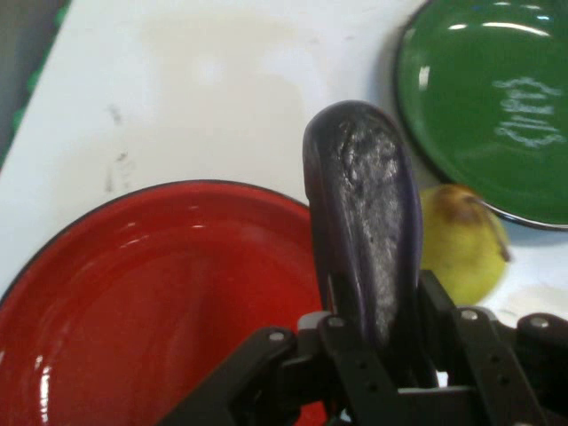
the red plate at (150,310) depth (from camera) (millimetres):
338
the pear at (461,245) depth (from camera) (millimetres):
293
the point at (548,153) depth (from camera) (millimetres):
410
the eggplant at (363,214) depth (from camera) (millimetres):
174
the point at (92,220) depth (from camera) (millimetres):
321
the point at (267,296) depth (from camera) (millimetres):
347
